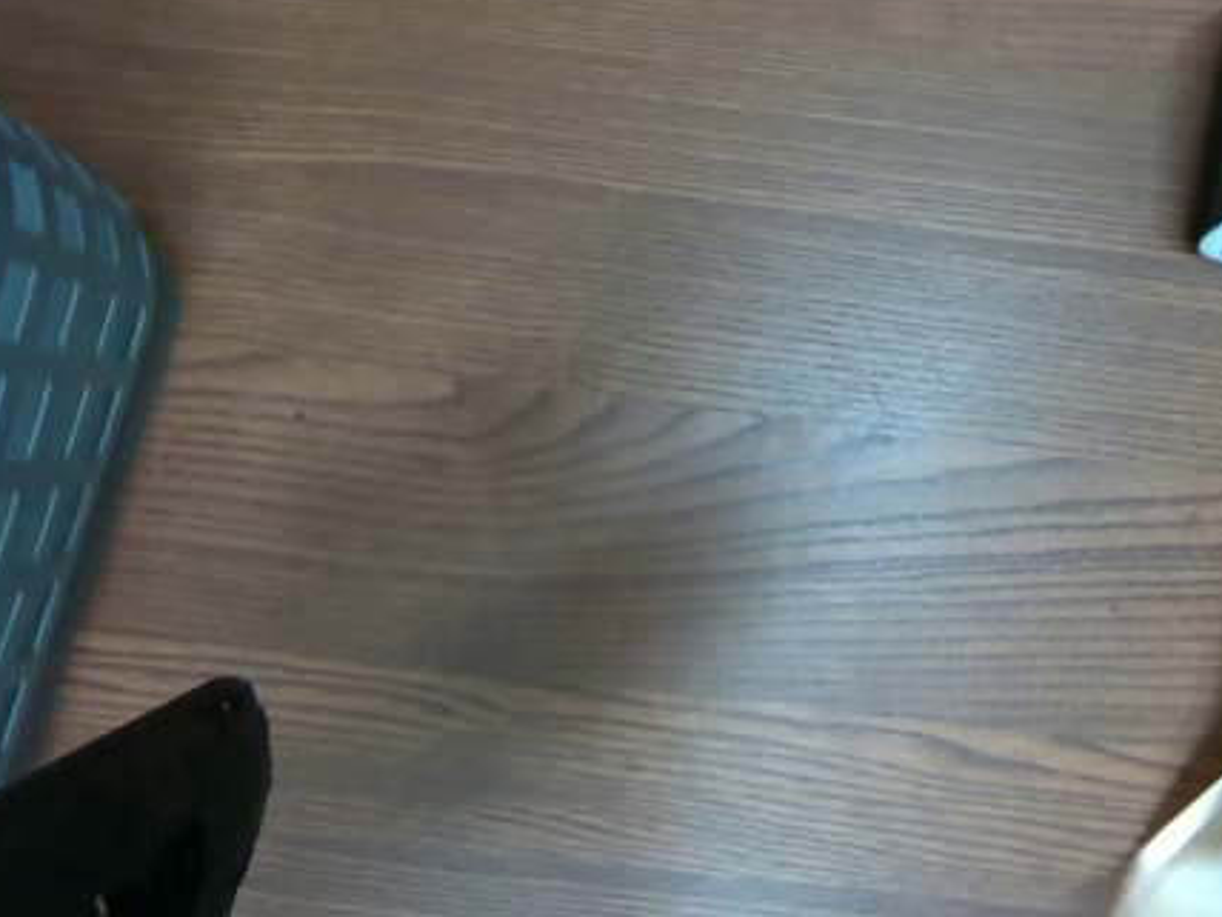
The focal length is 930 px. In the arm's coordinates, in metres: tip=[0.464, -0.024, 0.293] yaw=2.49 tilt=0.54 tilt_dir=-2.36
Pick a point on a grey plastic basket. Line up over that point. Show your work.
Grey plastic basket: pixel (1, 301)
Spot straight below the gripper: (684, 541)
Gap right in the image ≈ -0.204 m
Gap up in the image ≈ 0.077 m
Image right, in the arm's axes = (cos(yaw), sin(yaw)) = (cos(2.49), sin(2.49)) = (-0.795, 0.606)
Image up, in the arm's axes = (-sin(yaw), cos(yaw)) = (-0.606, -0.795)
Move = gap right × image right + gap up × image up = -0.204 × (-0.795, 0.606) + 0.077 × (-0.606, -0.795) = (0.116, -0.185) m
Goal = tip + move = (0.464, -0.024) + (0.116, -0.185) = (0.580, -0.209) m
Length of the move = √(0.116² + (-0.185)²) = 0.218 m
Lined up before the move (within 0.02 m)? 0.218 ≥ 0.02, so no
